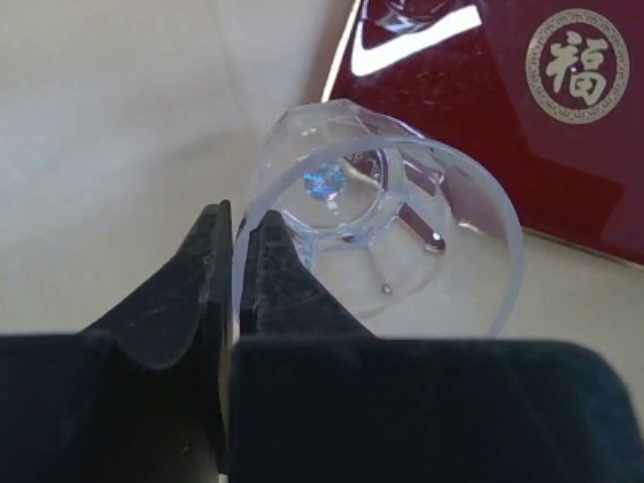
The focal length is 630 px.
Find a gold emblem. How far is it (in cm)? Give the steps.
Pixel: (578, 61)
Edges: (577, 8), (577, 123)
Span in pixels = 123 - 8 = 115 px
True span ≈ 5.5 cm
Distance from the camera = focal length · true span / span in pixels = 630 · 5.5 / 115 = 30.1 cm
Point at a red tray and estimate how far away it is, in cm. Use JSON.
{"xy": [643, 161], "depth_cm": 31.1}
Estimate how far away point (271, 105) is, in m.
0.28
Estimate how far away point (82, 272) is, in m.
0.27
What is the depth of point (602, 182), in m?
0.31
